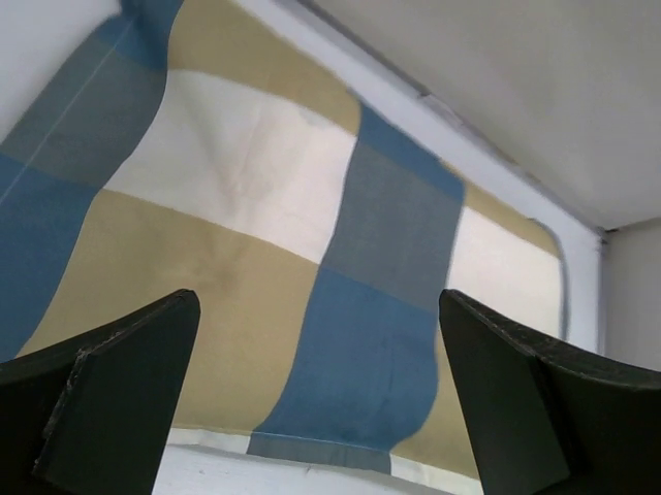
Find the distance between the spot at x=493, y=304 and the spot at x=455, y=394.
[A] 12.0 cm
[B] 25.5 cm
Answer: A
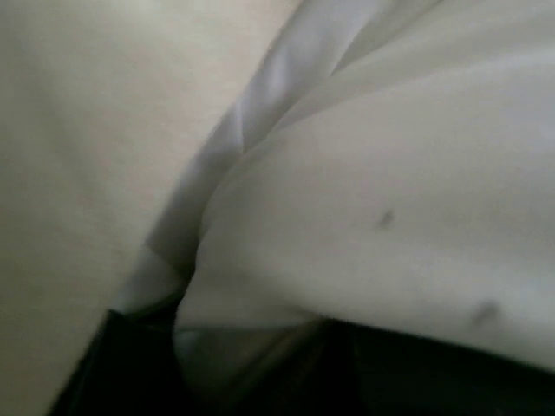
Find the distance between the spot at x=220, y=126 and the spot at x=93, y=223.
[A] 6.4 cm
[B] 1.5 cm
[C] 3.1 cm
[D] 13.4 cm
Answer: A
